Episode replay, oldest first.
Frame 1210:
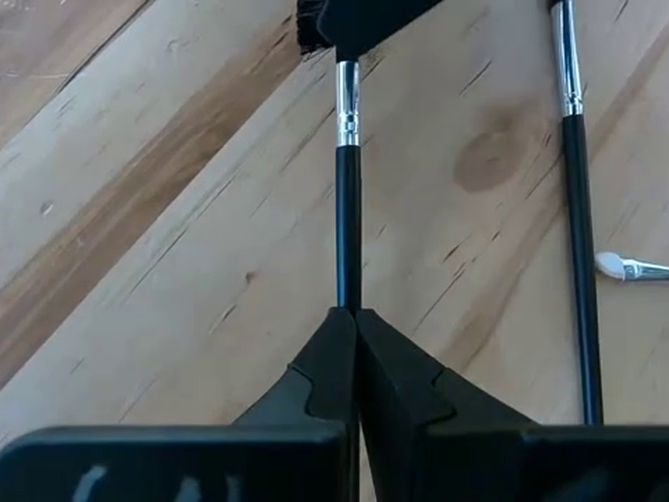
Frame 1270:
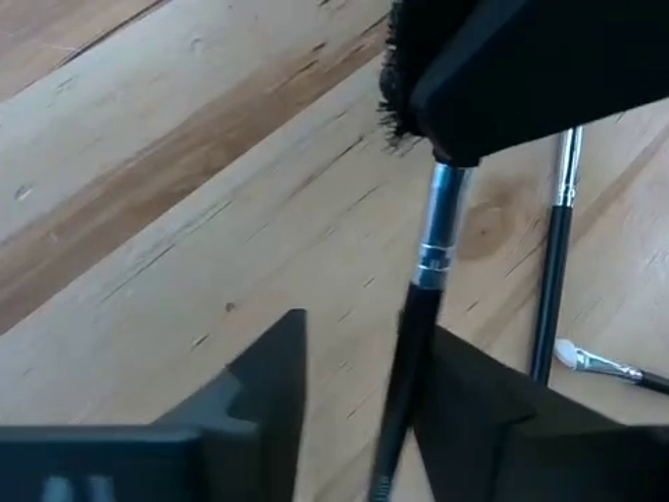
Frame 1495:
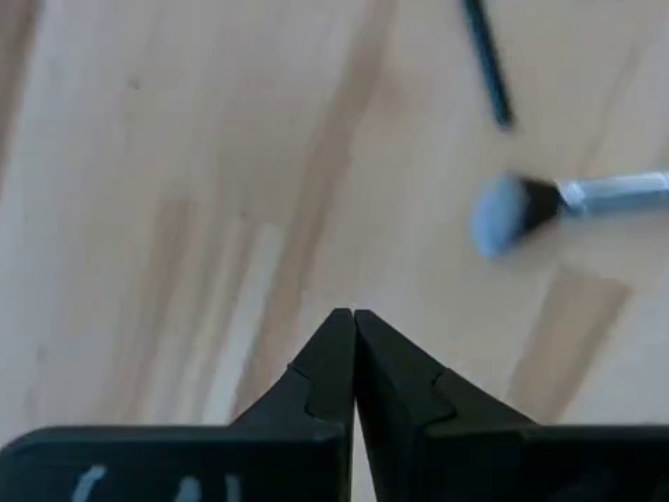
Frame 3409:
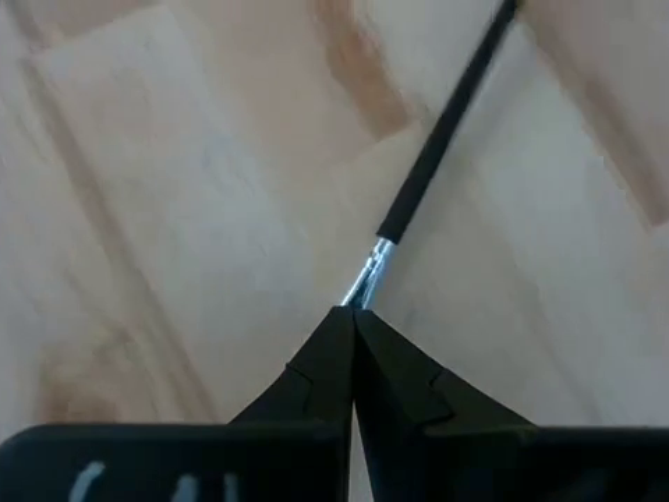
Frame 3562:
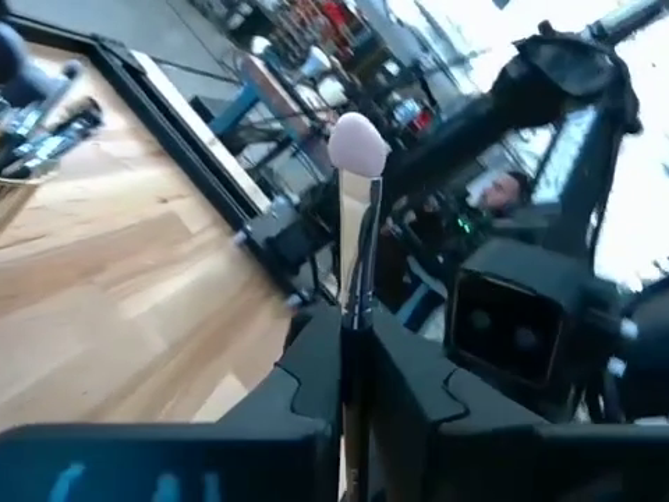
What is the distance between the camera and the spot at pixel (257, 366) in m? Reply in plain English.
Looks like 0.432 meters.
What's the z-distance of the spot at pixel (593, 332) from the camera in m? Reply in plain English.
Estimated at 0.168 meters.
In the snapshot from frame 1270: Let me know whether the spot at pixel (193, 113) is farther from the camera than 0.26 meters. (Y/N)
N.
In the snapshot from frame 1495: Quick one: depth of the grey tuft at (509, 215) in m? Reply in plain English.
It's roughly 0.139 meters from the lens.
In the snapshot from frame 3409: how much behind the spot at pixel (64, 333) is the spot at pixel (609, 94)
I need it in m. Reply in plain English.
That's about 0.023 meters.
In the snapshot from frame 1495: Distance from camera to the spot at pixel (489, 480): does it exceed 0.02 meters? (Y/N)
Y.
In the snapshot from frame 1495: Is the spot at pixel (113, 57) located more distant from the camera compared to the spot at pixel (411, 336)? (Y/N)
N.
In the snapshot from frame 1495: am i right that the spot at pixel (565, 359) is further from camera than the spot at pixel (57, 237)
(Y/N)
Y.
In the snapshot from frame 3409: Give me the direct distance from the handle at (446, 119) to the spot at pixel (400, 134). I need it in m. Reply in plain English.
Roughly 0.013 meters.
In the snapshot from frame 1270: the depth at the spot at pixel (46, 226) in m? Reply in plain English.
0.106 meters or so.
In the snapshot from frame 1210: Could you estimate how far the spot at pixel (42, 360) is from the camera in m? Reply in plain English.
About 0.113 meters.
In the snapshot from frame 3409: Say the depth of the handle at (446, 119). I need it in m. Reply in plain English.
Looks like 0.116 meters.
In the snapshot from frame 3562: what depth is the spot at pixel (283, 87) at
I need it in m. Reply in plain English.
Looks like 1.606 meters.
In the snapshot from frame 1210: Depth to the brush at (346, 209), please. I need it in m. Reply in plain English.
0.116 meters.
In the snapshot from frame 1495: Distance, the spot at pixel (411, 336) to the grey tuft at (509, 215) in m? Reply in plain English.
Somewhere around 0.050 meters.
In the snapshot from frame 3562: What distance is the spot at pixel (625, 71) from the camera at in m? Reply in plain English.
It's 0.366 meters away.
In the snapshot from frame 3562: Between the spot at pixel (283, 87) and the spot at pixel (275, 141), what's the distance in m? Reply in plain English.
My estimate is 0.865 meters.
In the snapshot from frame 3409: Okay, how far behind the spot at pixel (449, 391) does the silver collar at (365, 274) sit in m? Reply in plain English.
Estimated 0.039 meters.
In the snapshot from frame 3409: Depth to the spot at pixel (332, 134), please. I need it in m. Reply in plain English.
0.112 meters or so.
